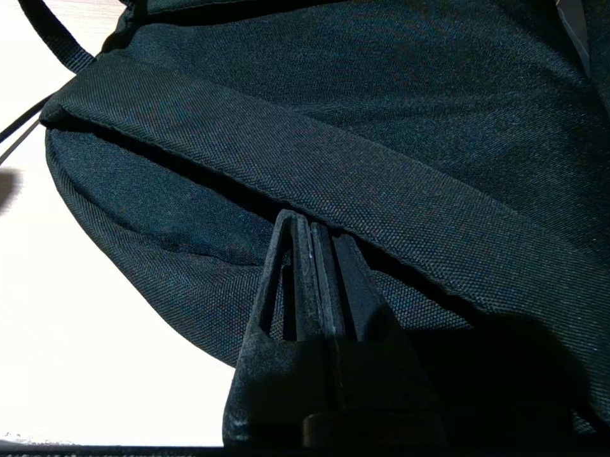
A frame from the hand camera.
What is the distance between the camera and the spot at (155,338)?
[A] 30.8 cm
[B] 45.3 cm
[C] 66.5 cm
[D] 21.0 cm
[D]

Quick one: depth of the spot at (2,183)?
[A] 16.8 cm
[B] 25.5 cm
[B]

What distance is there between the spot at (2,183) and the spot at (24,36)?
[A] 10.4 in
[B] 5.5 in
[B]

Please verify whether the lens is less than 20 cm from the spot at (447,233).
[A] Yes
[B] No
[A]

